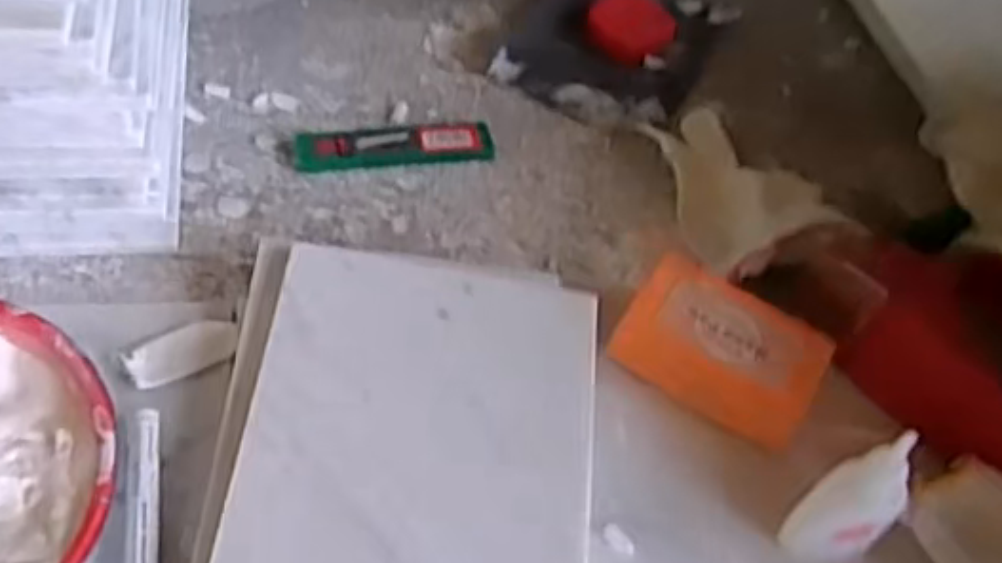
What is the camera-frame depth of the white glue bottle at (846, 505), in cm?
44.4
